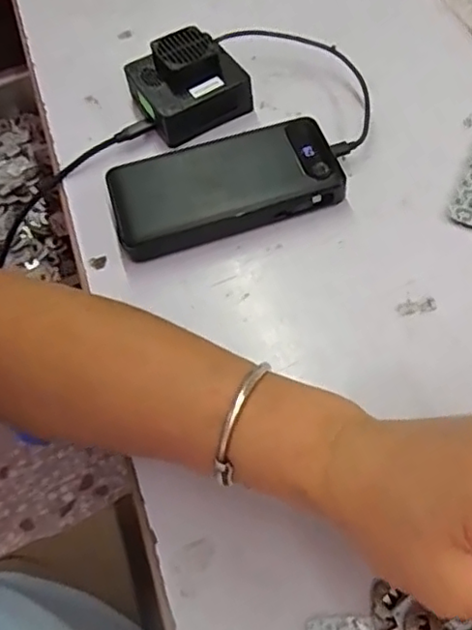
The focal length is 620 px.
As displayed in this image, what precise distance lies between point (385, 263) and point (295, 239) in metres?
0.064

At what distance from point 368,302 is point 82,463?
881mm

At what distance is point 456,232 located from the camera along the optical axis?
41.2 centimetres

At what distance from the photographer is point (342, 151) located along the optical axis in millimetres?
443

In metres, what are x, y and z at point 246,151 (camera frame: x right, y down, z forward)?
(0.008, -0.115, 0.427)

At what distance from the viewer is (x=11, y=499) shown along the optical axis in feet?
3.797

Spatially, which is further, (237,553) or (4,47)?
(4,47)

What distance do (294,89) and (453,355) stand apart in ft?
0.886

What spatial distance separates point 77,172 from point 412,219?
0.815ft

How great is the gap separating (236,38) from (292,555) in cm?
38.6

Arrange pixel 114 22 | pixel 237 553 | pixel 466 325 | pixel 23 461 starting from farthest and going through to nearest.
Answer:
pixel 23 461
pixel 114 22
pixel 466 325
pixel 237 553

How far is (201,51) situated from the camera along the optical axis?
45.6cm

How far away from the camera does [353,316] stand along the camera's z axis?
15.36 inches

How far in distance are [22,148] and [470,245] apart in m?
0.635

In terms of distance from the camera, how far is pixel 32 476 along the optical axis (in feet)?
3.830

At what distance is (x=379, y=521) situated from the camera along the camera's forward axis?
24.2cm

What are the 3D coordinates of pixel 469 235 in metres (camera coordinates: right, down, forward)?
(0.162, -0.055, 0.409)

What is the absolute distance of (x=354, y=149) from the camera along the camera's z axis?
45.2cm

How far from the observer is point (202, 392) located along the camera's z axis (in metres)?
0.286

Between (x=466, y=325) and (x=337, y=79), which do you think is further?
(x=337, y=79)

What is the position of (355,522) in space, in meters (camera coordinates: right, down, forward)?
(0.048, 0.081, 0.247)

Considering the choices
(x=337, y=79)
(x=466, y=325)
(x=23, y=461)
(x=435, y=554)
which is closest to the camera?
(x=435, y=554)

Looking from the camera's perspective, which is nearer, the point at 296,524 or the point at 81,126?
the point at 296,524
